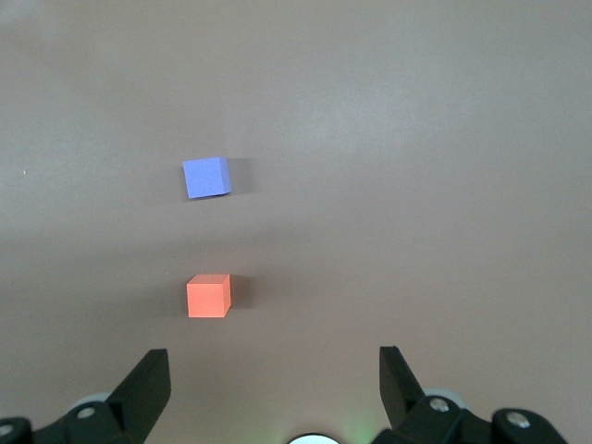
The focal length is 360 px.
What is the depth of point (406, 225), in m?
0.646
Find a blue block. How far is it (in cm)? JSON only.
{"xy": [206, 175], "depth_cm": 58.4}
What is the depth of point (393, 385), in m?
0.126
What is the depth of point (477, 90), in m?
0.604
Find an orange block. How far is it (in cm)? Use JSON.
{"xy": [208, 290], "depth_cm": 61.2}
